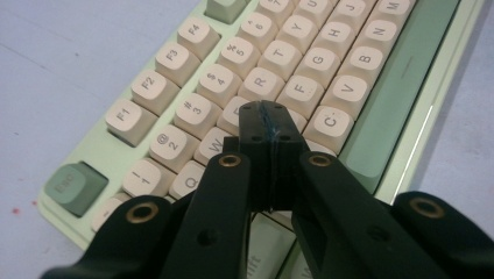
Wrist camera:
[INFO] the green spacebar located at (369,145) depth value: 4.1 inches.
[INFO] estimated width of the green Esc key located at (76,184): 0.8 inches.
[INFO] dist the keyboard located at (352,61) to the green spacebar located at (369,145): 1.7 inches.
